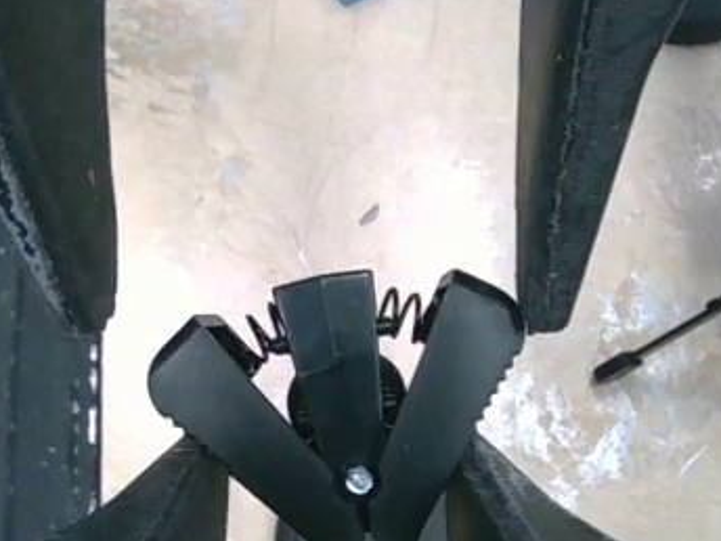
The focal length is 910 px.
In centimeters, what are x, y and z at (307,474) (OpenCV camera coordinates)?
(-0.7, 2.8, 12.2)

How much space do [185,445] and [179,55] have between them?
16.74 inches

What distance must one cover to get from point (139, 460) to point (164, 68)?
0.222 metres

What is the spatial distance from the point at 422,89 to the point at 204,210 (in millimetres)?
135

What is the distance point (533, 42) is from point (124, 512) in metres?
0.074

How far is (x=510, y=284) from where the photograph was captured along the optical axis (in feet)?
1.491

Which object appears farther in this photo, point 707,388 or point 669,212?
point 669,212

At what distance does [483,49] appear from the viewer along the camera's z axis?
0.509 metres

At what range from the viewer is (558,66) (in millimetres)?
97

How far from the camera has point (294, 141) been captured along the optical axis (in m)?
0.494

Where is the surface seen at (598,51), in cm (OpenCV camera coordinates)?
(2.4, -2.2, 9.5)

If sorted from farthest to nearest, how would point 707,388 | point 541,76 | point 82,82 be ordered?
point 707,388
point 82,82
point 541,76

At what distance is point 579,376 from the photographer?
0.435 metres

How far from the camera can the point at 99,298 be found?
12.9cm

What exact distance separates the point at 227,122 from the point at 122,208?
74 millimetres

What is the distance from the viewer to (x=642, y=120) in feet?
1.598

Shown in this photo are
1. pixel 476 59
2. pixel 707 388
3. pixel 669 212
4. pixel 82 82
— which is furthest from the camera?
pixel 476 59

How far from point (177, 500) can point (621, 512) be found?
1.124ft

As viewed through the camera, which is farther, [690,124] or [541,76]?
[690,124]

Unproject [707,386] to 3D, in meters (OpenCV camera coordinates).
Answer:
(0.164, 0.055, 0.430)

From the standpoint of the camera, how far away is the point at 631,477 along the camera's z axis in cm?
41.5

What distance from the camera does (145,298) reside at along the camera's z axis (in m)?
0.464

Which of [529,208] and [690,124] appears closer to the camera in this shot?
[529,208]
